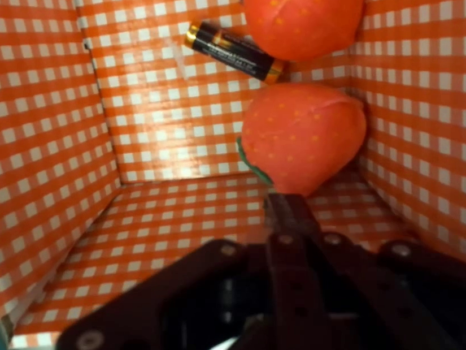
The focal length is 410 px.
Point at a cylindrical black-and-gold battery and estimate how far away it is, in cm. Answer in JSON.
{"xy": [211, 40], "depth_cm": 20.3}
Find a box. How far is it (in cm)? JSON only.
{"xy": [81, 117], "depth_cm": 21.2}
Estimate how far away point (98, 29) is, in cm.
21.7
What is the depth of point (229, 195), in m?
0.216
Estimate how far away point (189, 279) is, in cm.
10.7
